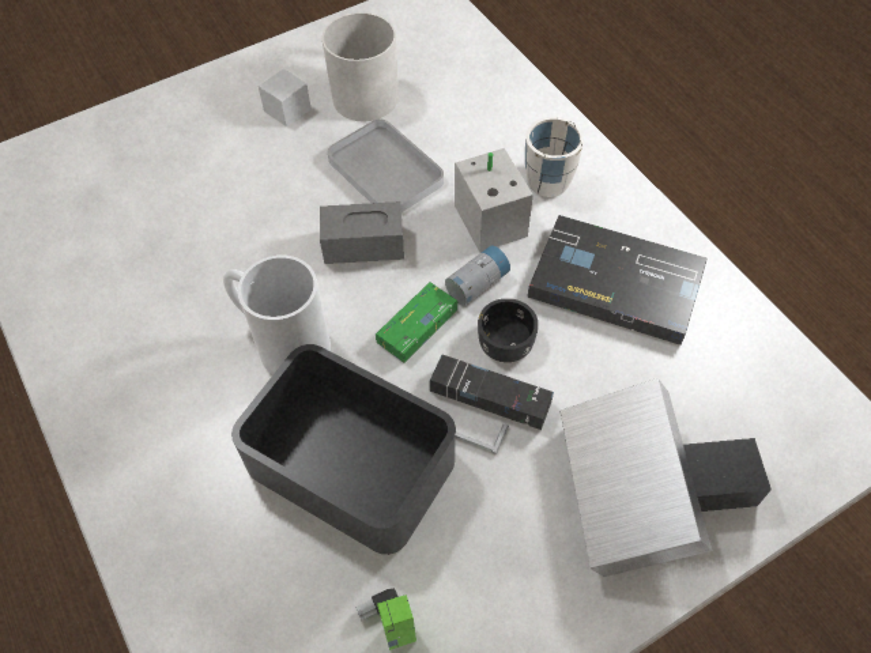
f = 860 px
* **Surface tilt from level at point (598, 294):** 0 deg
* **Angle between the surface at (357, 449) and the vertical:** 90 deg
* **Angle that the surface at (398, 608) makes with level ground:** 0 deg
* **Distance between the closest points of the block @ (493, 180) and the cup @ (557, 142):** 1.0 inches
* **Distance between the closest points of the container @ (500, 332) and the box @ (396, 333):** 1.2 inches
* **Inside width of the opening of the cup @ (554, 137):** 2.1 inches
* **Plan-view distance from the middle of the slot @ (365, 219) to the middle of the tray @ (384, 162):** 4.2 inches
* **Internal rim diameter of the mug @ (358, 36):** 3.1 inches
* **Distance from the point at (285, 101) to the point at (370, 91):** 3.9 inches
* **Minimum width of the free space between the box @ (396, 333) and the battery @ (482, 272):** 0.2 inches
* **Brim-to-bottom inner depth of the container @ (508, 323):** 1.0 inches
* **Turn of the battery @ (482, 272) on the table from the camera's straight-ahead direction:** 49 deg
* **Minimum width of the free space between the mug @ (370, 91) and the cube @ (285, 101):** 1.0 inches
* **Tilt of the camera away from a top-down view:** 33 deg
